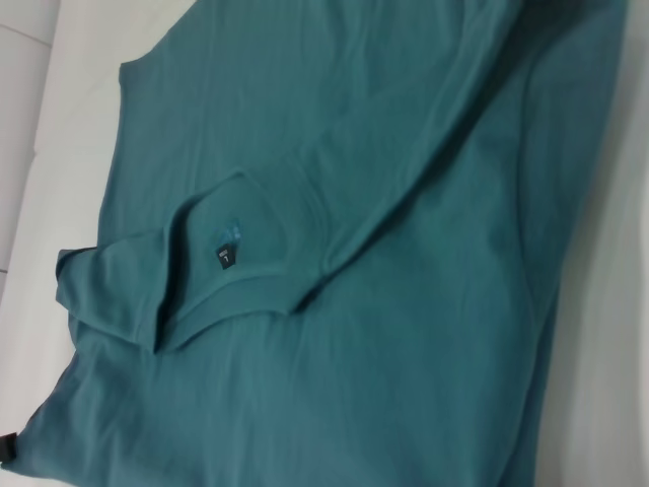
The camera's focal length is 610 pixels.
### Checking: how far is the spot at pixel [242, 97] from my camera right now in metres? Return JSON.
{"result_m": 0.426}

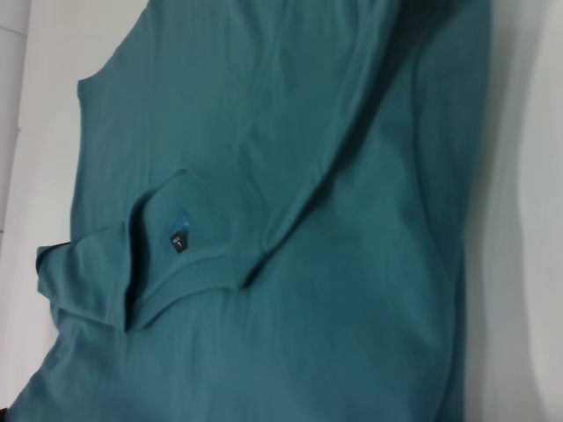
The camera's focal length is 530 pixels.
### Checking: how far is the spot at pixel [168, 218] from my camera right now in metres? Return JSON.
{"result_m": 0.409}

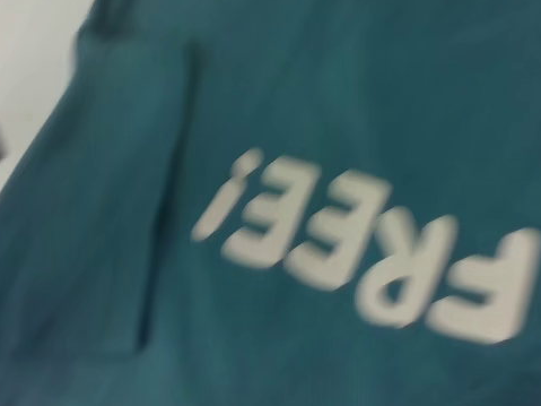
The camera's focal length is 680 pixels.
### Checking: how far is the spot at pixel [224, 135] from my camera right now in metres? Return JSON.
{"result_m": 0.392}

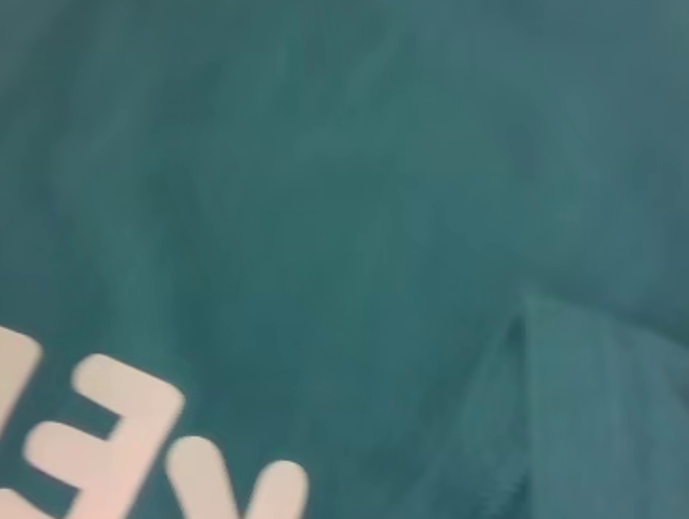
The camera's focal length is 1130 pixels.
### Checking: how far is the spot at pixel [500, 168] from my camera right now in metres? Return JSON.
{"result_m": 0.310}

